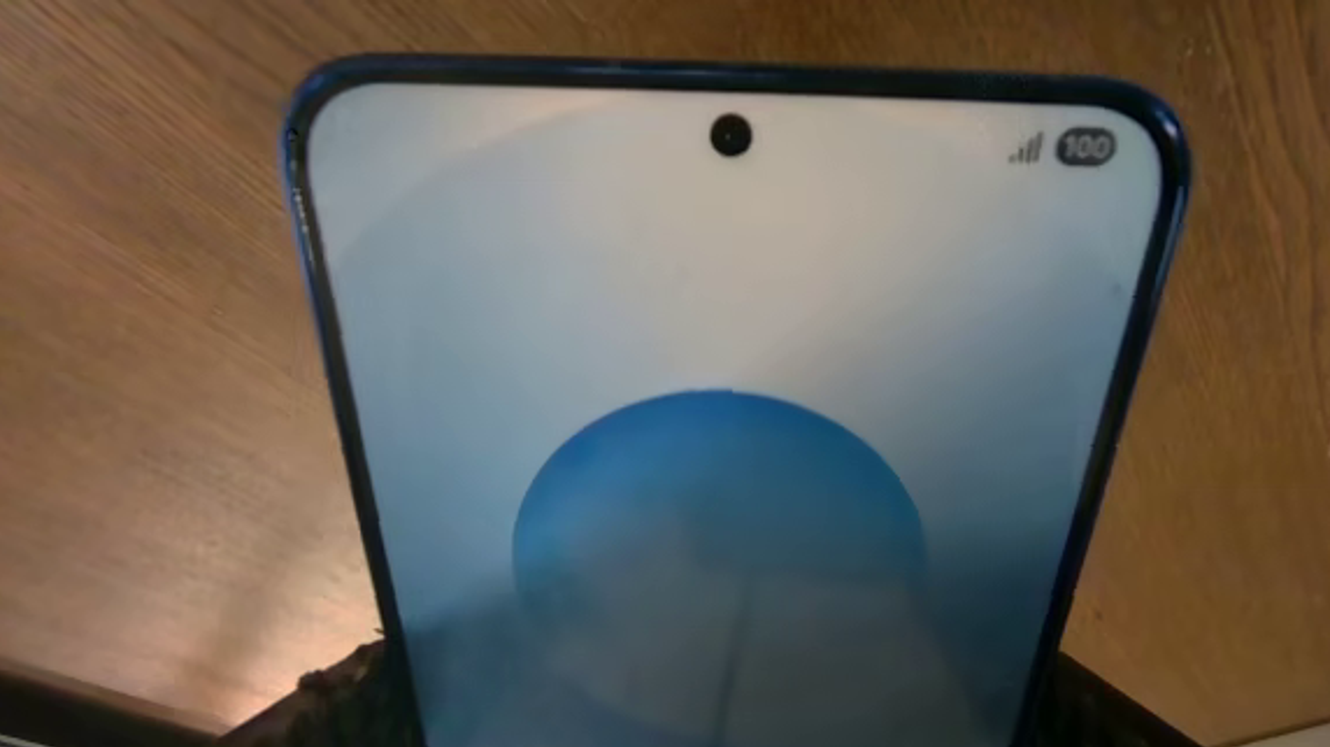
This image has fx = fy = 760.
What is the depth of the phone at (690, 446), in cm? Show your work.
Physical size ≈ 7.5 cm
Edges: (342, 446), (1114, 446)
Size in the image = 1114 - 342 = 772 px
Depth = focal length · physical size / size in the image = 760 · 7.5 / 772 = 7.4 cm
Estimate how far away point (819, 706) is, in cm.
8.7
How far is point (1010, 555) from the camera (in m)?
0.077
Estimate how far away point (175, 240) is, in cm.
17.9
